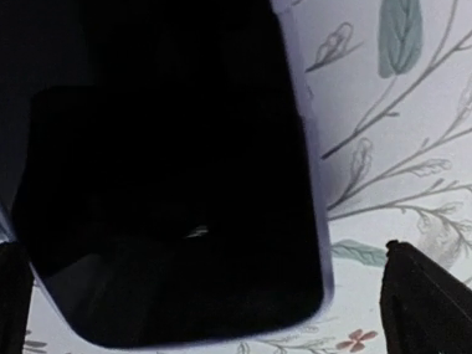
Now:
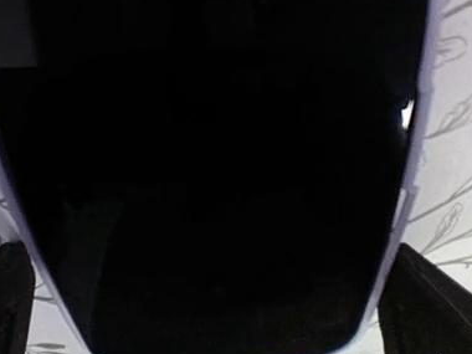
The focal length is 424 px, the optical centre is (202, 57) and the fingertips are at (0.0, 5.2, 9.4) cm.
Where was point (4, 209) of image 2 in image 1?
out of view
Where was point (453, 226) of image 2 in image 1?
[369, 165]
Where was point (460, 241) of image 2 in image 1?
[382, 182]
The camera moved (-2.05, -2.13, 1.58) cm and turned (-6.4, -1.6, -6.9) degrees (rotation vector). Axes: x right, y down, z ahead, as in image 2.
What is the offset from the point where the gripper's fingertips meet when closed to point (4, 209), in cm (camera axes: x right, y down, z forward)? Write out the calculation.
In image 1: out of view, so can't triangulate
Depth ≈ 8.7 cm
Right of the camera ≈ -4.6 cm
Down from the camera ≈ 3.5 cm
Offset = (right, down, depth) - fingertips = (-4.6, 3.5, 8.7) - (0.0, 5.2, 9.4) = (-4.6, -1.7, -0.7) cm
Between the fingers? maybe
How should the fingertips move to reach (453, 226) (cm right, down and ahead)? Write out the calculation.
In image 1: (369, 165)
Lens distortion: too large to triangulate
Depth ≈ 9.0 cm
Right of the camera ≈ 6.5 cm
Down from the camera ≈ 4.3 cm
Offset = (right, down, depth) - fingertips = (6.5, 4.3, 9.0) - (0.0, 5.2, 9.4) = (6.5, -0.9, -0.4) cm
Between the fingers? no
